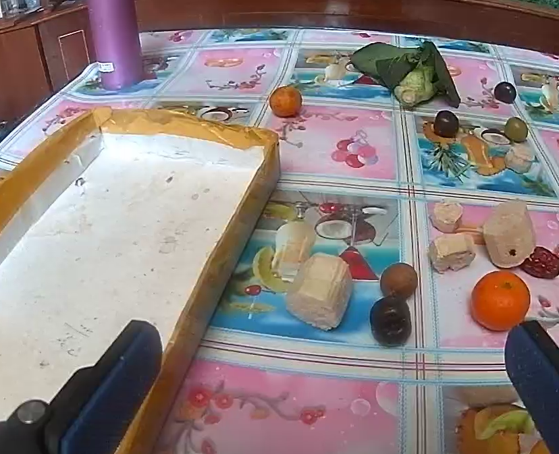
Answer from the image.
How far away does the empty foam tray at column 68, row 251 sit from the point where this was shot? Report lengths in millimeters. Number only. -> 278
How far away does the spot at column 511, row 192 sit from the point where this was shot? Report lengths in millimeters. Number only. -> 303
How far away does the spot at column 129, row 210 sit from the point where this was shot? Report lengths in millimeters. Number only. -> 308
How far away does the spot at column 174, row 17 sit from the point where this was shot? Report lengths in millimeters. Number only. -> 1258
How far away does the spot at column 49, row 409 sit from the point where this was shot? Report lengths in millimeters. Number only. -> 72
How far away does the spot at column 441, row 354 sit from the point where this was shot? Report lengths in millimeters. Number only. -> 207
